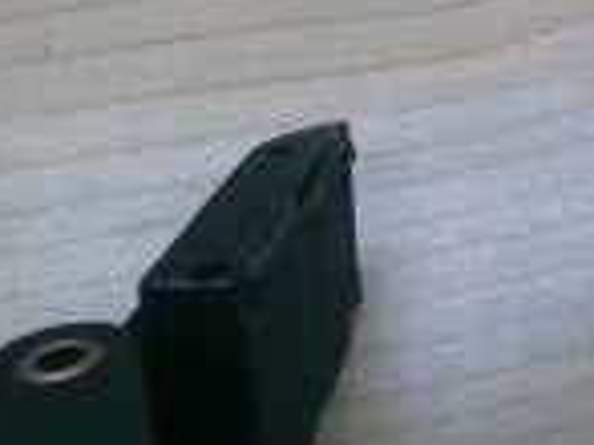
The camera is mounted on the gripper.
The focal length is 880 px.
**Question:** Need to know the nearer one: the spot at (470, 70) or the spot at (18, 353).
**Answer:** The spot at (18, 353).

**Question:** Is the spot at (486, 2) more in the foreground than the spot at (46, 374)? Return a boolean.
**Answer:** False

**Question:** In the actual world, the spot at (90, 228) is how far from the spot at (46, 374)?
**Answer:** Approx. 0.051 m.

